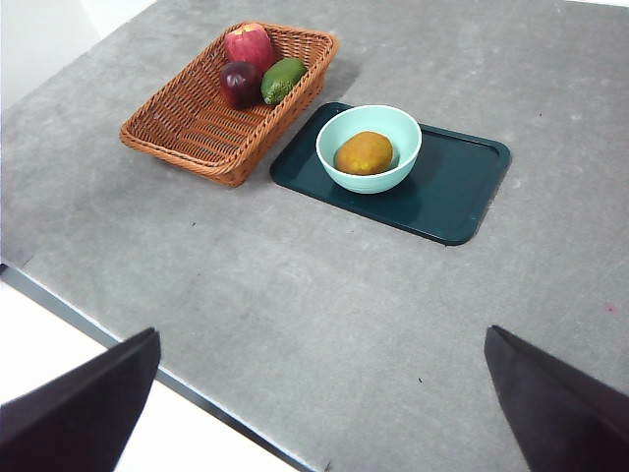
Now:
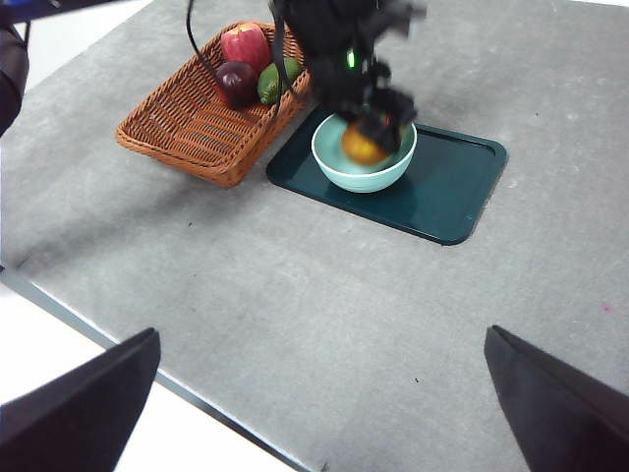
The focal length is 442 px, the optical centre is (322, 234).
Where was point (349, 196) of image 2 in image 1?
[353, 196]
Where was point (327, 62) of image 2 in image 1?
moved
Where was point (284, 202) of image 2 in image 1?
[287, 202]
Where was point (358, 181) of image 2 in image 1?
[362, 182]
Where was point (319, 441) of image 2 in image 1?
[323, 440]
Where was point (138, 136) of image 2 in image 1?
[142, 135]
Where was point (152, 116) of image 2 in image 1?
[156, 116]
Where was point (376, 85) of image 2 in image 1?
moved
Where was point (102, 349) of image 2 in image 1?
[104, 349]
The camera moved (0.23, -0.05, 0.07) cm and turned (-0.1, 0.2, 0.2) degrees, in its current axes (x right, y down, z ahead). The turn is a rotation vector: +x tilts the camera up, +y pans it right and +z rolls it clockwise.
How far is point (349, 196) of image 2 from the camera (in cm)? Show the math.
In image 1: (353, 196)
Lens distortion: small
Without the rotation = (353, 196) rotated by (0.1, -0.2, -0.2) degrees = (351, 195)
Disparity in x = 351 - 349 = 2 px, too small to triangulate
Depth ≈ 53.0 cm
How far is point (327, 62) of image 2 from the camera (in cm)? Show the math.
In image 1: it moved, so can't triangulate
Depth ≈ 42.8 cm
